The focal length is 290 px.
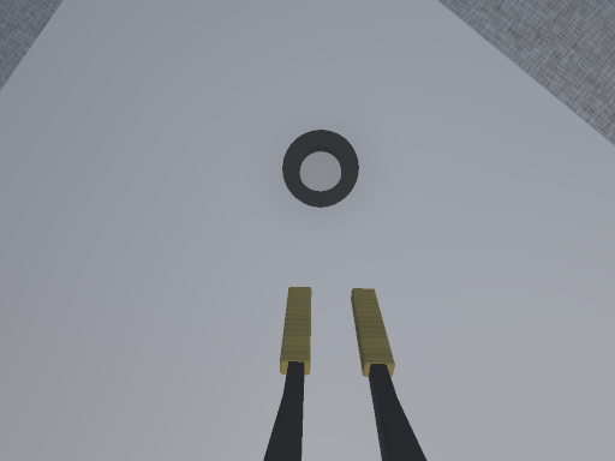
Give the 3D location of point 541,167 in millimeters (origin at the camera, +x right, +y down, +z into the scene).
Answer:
(175, -47, 220)

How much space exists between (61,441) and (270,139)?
0.310m

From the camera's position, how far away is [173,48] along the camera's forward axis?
0.748ft

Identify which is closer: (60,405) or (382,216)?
(382,216)

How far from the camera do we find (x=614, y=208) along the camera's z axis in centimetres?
21.9

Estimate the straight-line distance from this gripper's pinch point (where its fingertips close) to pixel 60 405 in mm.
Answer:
274

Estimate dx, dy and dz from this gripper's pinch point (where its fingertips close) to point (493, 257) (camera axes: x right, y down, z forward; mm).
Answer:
(131, -9, 87)

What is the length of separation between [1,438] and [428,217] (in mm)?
404

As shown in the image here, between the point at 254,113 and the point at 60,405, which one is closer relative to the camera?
the point at 254,113

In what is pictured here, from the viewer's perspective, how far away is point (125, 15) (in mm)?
228

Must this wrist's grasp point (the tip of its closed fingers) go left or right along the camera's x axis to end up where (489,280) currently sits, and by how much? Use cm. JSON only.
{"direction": "right", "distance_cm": 12.9}

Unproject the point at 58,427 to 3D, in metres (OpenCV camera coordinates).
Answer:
(-0.212, 0.168, 0.250)

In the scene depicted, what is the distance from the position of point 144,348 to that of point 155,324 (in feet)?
0.074

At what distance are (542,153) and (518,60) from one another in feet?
2.822

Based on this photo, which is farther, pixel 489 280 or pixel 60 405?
pixel 60 405

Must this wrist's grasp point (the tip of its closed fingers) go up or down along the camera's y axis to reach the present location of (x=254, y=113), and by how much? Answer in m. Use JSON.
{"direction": "up", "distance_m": 0.120}

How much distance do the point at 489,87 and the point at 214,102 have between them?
0.208 meters

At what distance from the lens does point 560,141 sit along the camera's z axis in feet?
0.715

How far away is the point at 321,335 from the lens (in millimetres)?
235

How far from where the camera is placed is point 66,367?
247mm

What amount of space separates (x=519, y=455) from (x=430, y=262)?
17.0cm

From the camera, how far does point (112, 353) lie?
0.801ft

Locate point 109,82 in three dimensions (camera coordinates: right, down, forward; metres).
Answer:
(-0.156, -0.117, 0.232)

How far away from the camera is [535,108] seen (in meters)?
0.218

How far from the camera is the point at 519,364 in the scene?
228mm
